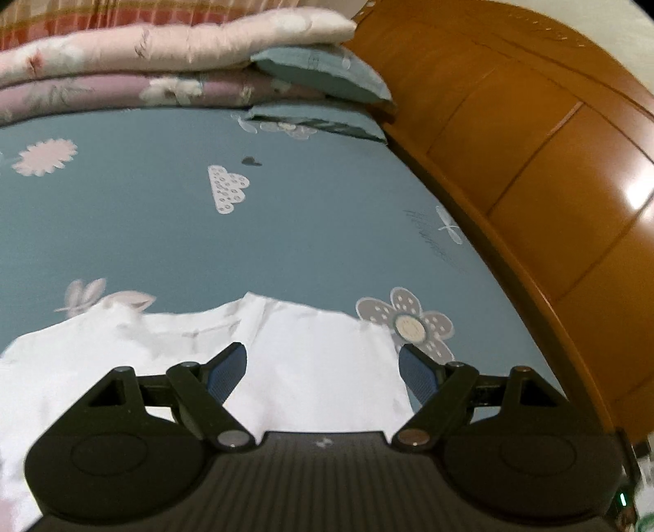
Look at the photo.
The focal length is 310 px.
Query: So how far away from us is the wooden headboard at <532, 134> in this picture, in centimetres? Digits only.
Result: 52.3
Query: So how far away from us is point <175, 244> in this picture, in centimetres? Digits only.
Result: 36.4
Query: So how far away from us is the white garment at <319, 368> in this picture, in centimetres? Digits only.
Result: 32.0
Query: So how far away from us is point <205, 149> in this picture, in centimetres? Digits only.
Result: 53.9
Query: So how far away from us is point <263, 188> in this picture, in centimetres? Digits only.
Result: 51.0
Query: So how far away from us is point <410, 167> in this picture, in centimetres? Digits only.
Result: 82.4
